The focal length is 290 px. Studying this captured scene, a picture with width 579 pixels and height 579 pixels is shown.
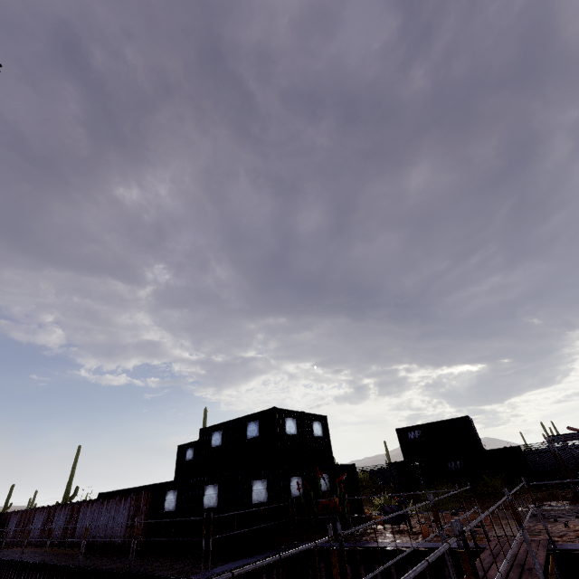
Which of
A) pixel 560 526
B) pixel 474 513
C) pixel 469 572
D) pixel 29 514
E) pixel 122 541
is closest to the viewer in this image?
pixel 469 572

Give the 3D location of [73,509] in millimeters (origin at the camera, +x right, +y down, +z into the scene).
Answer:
(-13707, 13994, 18391)

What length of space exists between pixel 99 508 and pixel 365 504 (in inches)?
730

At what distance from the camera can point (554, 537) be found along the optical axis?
781cm

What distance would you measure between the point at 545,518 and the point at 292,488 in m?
9.49

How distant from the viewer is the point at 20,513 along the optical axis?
23734 millimetres

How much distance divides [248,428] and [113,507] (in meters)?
8.75

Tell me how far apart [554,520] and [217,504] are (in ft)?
38.7

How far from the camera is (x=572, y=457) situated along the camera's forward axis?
2123cm

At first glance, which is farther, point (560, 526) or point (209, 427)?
point (209, 427)

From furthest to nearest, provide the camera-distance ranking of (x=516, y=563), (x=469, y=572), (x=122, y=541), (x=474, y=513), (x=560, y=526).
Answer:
(x=122, y=541) → (x=474, y=513) → (x=560, y=526) → (x=516, y=563) → (x=469, y=572)

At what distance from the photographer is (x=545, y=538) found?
25.5 feet

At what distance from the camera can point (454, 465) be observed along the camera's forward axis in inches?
875

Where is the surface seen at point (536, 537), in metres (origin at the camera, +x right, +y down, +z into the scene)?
(6.84, 6.89, 8.03)

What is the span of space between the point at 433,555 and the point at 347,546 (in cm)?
986

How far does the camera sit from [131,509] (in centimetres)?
1470

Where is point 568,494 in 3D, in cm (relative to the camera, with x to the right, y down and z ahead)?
(1633, 1199, 1694)

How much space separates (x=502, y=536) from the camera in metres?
8.59

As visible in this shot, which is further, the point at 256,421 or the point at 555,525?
the point at 256,421

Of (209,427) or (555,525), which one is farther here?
(209,427)

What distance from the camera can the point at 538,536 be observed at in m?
8.14

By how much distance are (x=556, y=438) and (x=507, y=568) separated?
13.2 m

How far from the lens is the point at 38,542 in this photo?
777 inches
